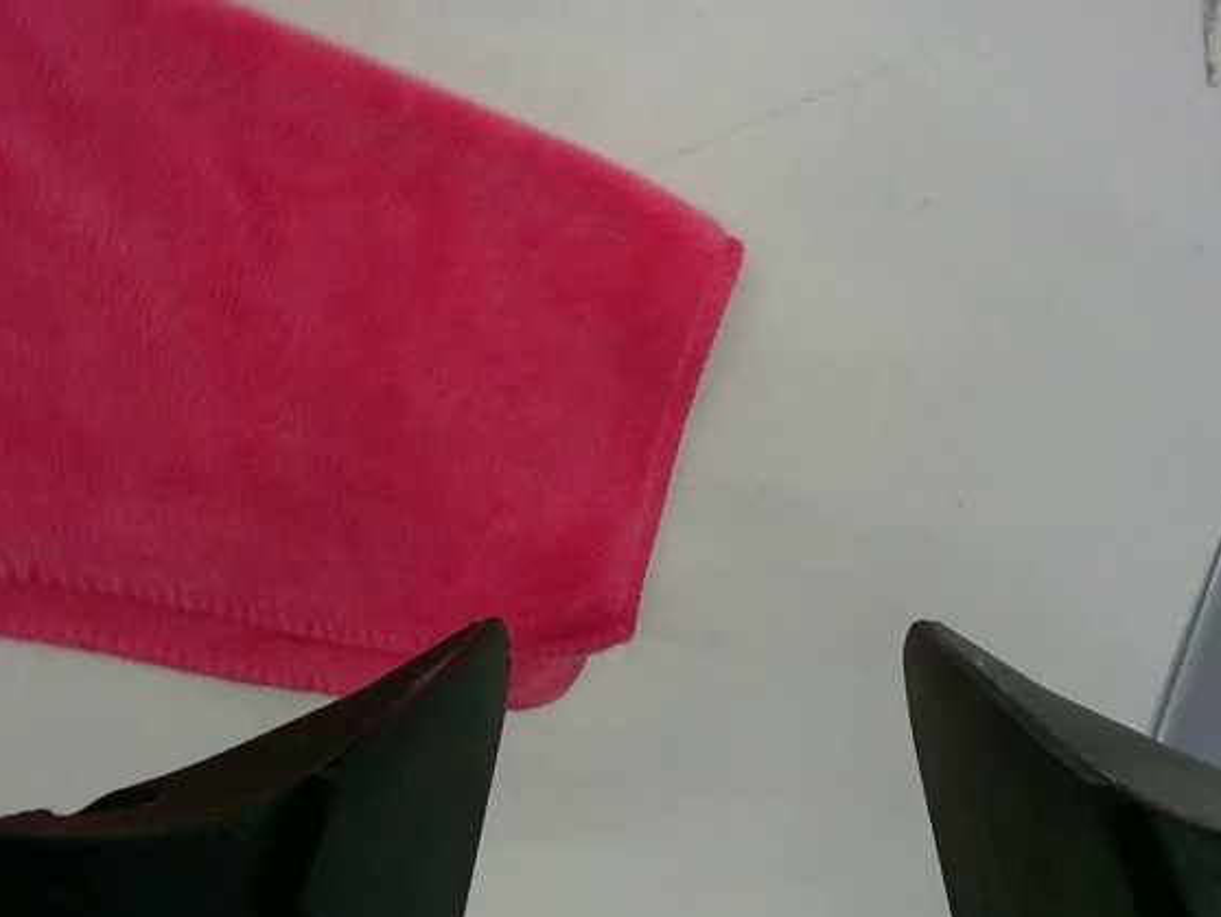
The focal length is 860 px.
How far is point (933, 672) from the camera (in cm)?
13.2
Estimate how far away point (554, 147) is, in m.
0.211
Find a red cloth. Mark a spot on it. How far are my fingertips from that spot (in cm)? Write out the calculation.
Where the fingertips would meet: pixel (705, 642), depth ~ 14.9 cm
Red cloth: pixel (353, 349), depth ~ 20.4 cm
Ahead = object depth - fingertip depth = 20.4 - 14.9 = 5.5 cm
Right of the fingertips ~ -8.4 cm
Down from the fingertips ~ -6.3 cm
Straight-line distance = sqrt(ahead**2 + right**2 + down**2) = sqrt(5.5**2 + (-8.4)**2 + (-6.3)**2) = 11.9 cm
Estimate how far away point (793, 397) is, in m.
0.260
